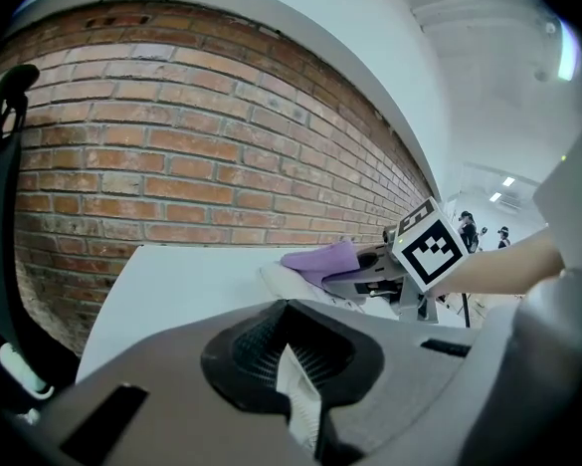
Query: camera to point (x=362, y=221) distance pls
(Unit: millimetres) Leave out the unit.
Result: 792
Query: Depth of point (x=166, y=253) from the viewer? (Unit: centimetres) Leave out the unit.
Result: 31.3
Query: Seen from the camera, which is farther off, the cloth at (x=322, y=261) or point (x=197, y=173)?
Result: point (x=197, y=173)
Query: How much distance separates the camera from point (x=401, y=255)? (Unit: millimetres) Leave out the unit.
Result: 139
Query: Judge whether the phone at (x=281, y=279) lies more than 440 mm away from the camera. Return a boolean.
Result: false
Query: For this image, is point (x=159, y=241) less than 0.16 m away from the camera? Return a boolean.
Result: false
